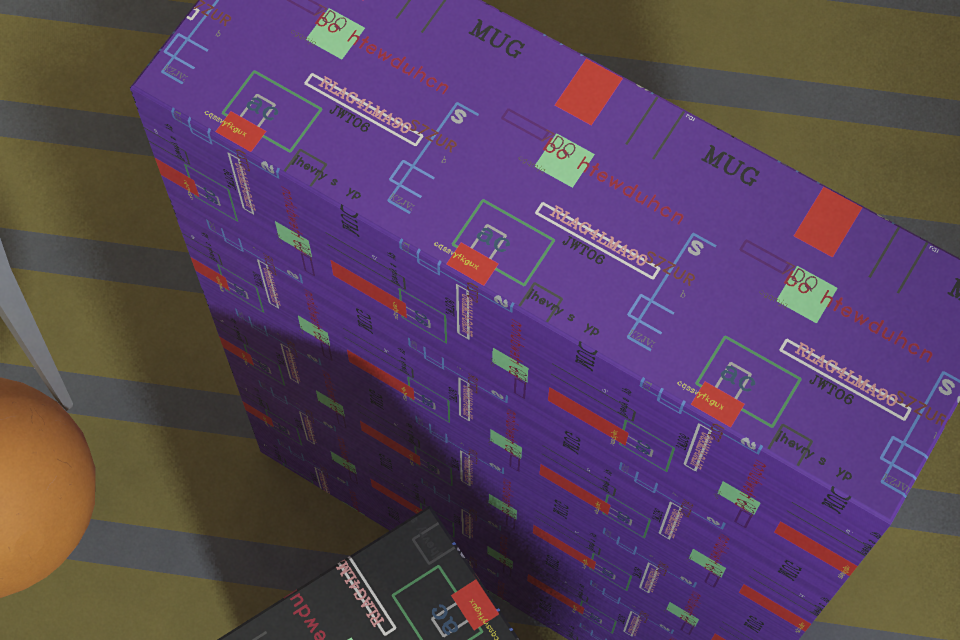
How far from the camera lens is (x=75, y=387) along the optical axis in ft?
2.239

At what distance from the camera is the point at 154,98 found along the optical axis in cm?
41.5

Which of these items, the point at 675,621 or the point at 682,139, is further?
the point at 675,621

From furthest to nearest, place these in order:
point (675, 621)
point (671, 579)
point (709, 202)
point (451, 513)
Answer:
point (451, 513) > point (675, 621) > point (671, 579) > point (709, 202)

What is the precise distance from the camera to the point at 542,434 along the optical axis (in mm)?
462

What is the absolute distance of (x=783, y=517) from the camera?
413 millimetres

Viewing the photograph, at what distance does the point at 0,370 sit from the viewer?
0.685m

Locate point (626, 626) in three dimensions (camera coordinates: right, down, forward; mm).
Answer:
(46, 97, 583)

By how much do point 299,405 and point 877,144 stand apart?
271 millimetres

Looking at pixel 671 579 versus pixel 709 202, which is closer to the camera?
pixel 709 202

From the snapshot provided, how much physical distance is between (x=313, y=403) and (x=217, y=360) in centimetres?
12.8

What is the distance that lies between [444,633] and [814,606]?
9.5 cm

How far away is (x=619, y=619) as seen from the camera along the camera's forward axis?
58.1cm

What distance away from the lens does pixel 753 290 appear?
1.307 ft

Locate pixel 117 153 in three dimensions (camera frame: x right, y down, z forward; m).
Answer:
(-0.141, -0.065, 0.718)

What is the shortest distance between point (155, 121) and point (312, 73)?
0.039 metres

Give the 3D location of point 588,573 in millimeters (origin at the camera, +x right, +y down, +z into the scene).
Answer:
(33, 76, 554)

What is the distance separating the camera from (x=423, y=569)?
43.3 centimetres

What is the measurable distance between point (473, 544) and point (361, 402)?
9.3 centimetres

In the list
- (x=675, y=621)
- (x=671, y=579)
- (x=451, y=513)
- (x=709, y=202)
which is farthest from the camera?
(x=451, y=513)

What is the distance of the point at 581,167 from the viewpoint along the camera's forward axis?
1.342 ft

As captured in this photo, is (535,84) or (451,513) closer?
(535,84)

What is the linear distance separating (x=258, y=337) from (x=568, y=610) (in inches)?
5.86
